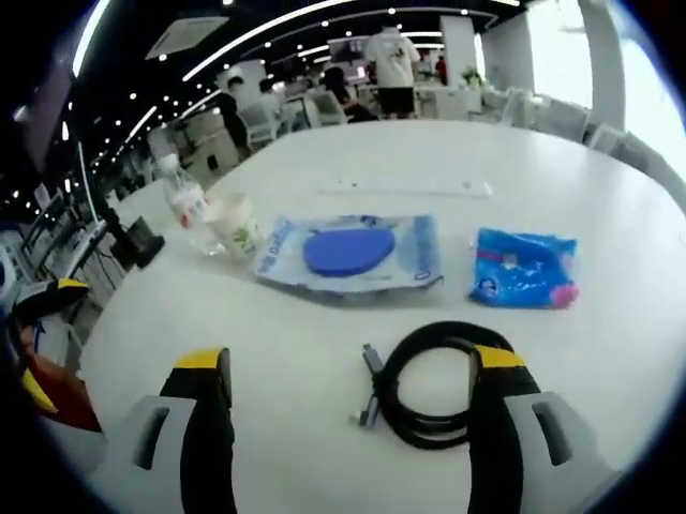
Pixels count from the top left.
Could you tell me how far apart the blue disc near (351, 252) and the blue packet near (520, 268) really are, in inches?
7.1 inches

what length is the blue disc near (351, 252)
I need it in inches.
4.0 inches

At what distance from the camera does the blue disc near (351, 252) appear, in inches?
9.6 inches

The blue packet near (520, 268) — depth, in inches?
7.0 inches

